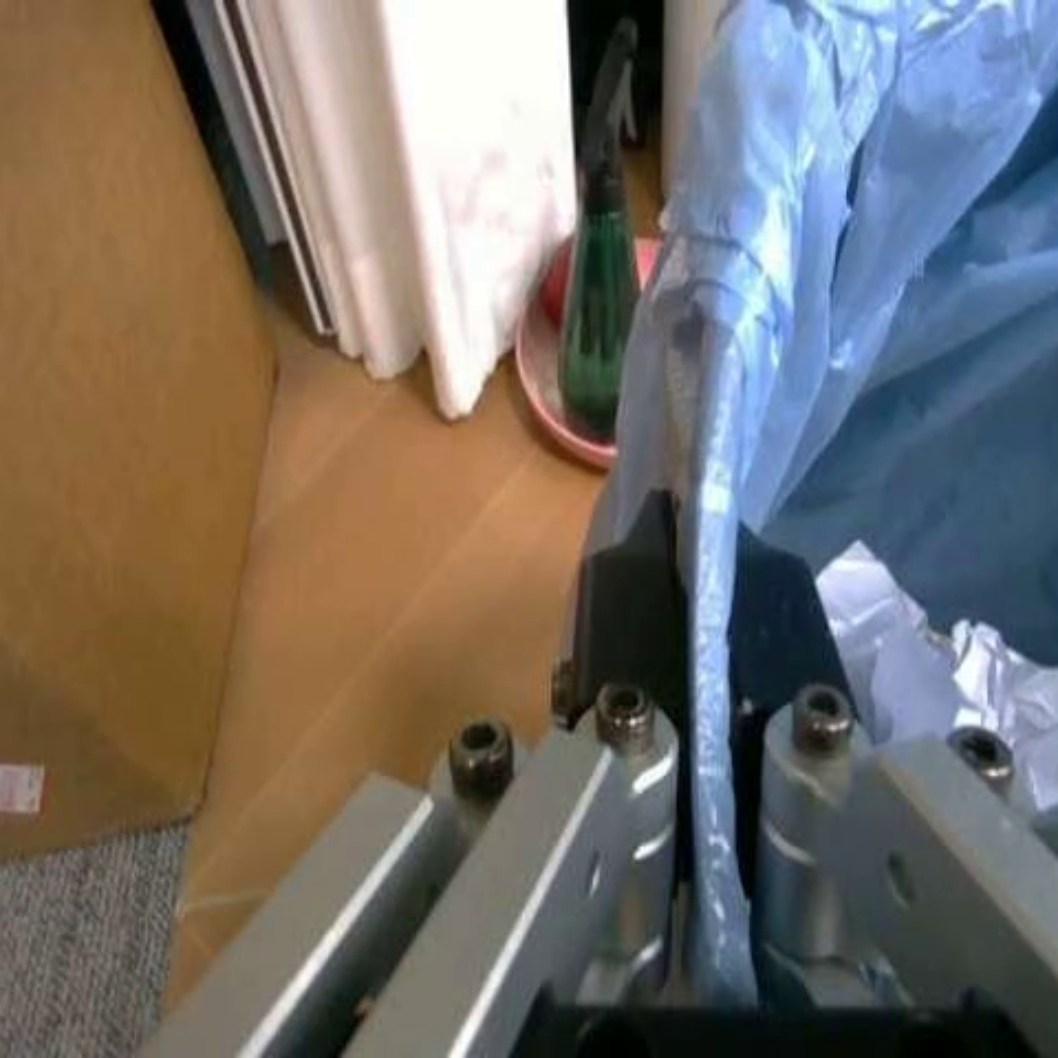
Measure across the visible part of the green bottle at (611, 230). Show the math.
True size ≈ 4.4 cm
Opposite edges: (577, 227), (632, 233)
Apparent size = √((632 - 577)² + (233 - 227)²) = 55 px
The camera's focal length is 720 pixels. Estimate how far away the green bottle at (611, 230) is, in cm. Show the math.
Distance from the camera = focal length × true size / apparent size = 720 × 4.4 / 55 = 57.6 cm
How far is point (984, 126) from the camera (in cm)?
14.8
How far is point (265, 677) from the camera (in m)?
0.550
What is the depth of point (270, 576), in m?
0.593
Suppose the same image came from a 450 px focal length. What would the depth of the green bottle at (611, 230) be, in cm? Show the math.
Distance from the camera = focal length × true size / apparent size = 450 × 4.4 / 55 = 36.0 cm
